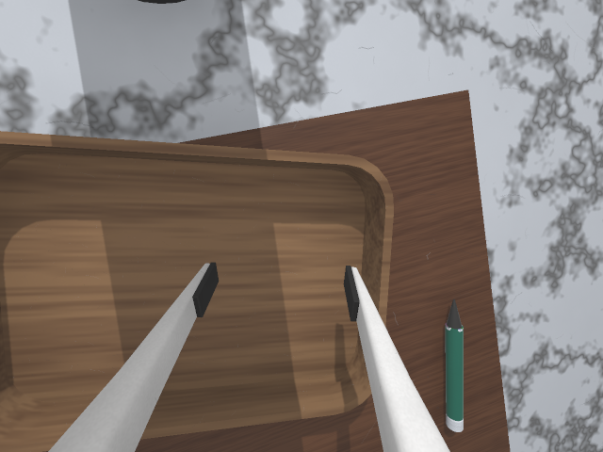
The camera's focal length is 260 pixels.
end effector approach distance the pen: 1.1 cm.
left or right from the jaws to the pen: Right.
Euclidean distance to the tray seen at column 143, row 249 from fingertips: 7.6 cm.
required vertical TCP shift to the pen, wrist frame: Down 9.0 cm.
